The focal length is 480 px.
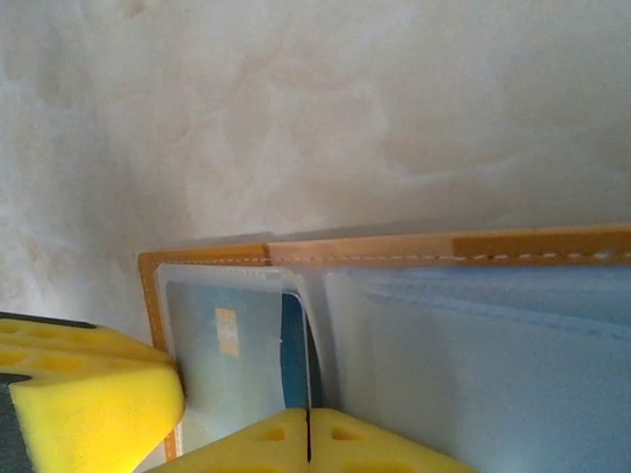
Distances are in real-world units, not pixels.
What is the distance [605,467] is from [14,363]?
0.388 feet

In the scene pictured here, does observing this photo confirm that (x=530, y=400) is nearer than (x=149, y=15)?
Yes

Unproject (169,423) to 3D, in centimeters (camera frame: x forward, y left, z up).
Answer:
(12.0, 3.7, -4.8)

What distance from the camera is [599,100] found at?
58 mm

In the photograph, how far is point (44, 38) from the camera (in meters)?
0.166

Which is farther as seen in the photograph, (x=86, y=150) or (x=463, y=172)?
(x=86, y=150)

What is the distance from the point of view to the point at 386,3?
75mm

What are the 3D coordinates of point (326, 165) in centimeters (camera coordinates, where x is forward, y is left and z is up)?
(8.9, -0.2, 1.3)

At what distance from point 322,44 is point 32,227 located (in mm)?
184

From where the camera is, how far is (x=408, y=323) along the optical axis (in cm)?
8.0

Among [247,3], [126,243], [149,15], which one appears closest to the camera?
[247,3]

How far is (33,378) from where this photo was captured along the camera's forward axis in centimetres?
9.9

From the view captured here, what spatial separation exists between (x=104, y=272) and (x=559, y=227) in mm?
149

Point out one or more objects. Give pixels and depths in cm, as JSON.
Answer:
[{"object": "blue card", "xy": [295, 346], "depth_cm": 9.5}]

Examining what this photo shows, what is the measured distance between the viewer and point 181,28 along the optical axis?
0.111 meters

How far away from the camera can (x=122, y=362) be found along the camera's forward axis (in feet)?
0.384

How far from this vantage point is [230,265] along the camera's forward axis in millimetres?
112
